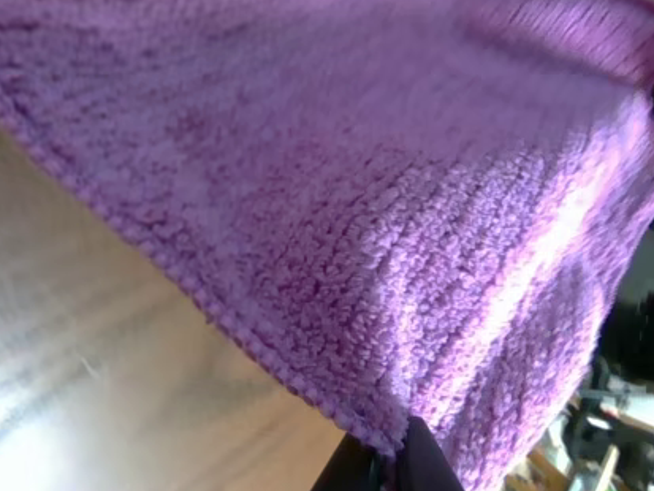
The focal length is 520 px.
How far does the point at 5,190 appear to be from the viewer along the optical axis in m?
0.127

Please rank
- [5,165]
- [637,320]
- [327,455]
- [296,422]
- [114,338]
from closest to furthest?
[5,165] → [114,338] → [296,422] → [327,455] → [637,320]

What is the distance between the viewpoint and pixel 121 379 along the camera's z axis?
16.3 centimetres

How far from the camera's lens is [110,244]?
0.149m

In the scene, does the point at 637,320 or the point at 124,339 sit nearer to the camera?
the point at 124,339

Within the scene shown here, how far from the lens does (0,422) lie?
0.457 ft

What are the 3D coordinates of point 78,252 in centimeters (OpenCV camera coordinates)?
(-6.5, 0.2, 14.3)

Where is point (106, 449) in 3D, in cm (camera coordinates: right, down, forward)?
(-6.8, 6.3, 16.5)

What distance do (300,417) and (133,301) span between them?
111 mm

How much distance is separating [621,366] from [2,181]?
0.451m

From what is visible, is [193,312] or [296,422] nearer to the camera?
[193,312]

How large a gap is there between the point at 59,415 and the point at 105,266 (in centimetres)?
4.4

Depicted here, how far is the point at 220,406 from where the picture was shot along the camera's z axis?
199 mm

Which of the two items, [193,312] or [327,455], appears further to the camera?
[327,455]

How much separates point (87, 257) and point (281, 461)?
0.139 metres

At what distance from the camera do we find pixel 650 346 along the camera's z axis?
393 mm

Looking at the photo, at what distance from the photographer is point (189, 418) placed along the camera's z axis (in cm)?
18.8

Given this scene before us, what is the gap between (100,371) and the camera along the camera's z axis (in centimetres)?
15.7

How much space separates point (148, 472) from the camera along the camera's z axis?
180 mm

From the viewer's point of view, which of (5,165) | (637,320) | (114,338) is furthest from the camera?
(637,320)

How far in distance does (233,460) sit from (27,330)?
105 millimetres

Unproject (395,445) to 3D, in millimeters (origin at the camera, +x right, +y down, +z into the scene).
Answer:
(11, 31, 78)

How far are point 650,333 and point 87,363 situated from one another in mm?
416
